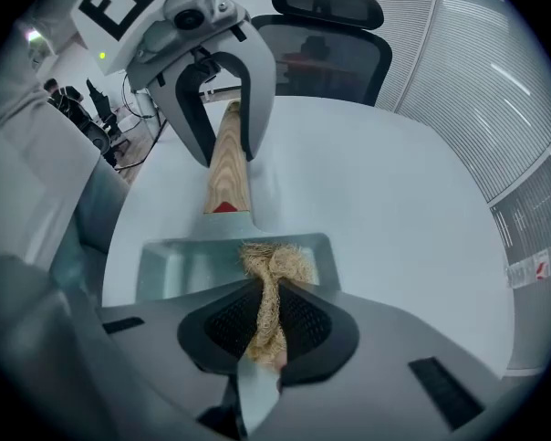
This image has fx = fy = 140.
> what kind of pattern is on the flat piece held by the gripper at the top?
wood grain
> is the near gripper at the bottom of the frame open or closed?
It's closed around a straw-coloured fibrous thing.
> Please give distance of the grey rectangular pan at column 176, row 267 from the straw-coloured fibre scrubber at column 274, row 267. Tell me briefly.
Roughly 10.1 centimeters.
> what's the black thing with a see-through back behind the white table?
It looks like a mesh-backed office chair.
> From where this photo was taken, how far away is the wooden handle at column 227, row 171? Tell me briefly.
11.2 centimeters.
